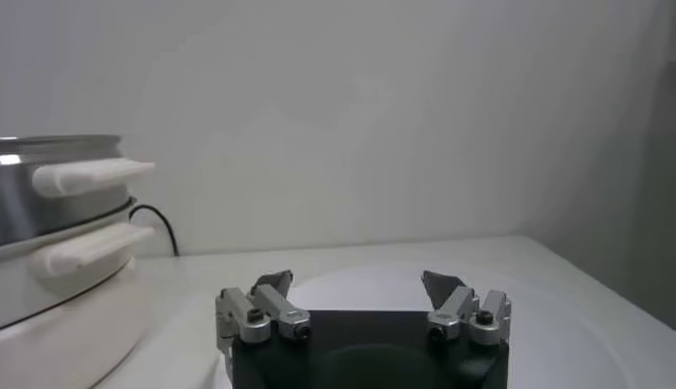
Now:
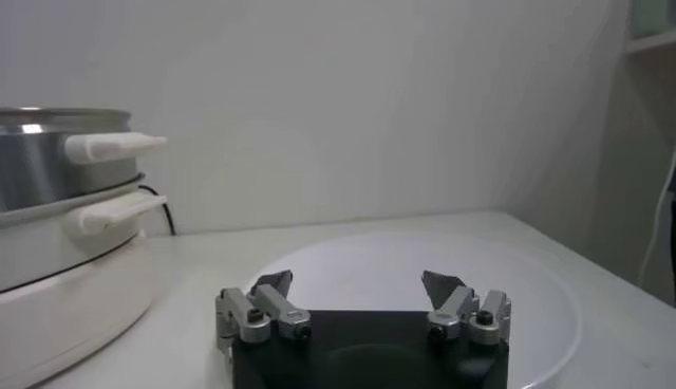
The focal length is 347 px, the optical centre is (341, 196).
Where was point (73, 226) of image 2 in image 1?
[40, 268]
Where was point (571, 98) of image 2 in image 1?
[604, 114]
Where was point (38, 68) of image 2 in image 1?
[44, 84]
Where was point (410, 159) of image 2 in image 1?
[425, 178]
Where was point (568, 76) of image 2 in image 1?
[601, 90]
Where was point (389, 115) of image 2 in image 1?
[402, 132]
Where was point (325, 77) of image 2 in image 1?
[335, 92]
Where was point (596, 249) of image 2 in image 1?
[632, 279]
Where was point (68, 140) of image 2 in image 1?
[36, 172]
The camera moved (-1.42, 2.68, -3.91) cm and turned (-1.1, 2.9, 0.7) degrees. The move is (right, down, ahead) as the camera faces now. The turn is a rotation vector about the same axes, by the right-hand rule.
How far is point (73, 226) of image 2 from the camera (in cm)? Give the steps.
Match in image 1: (40, 268)
Lens distortion: small
With the camera's turn undone = (40, 268) rotated by (1.1, -2.9, -0.7) degrees = (10, 268)
Parallax in x = 10 - 73 = -63 px
Pixels from centre = 10 - 341 = -331 px
Depth = (focal length × move right - pixels from centre × move ahead) / parallax = (347 × (-1.42) - (-331) × (-3.91)) / (-63) = (-492.74 - 1294.21) / (-63) = -1786.95 / (-63) = 28.4 cm
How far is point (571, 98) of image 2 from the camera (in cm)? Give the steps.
Match in image 1: (604, 114)
Lens distortion: small
With the camera's turn undone = (604, 114) rotated by (1.1, -2.9, -0.7) degrees = (577, 107)
Parallax in y = 107 - 98 = 9 px, too small to triangulate
Estimated depth ≈ 64.0 cm
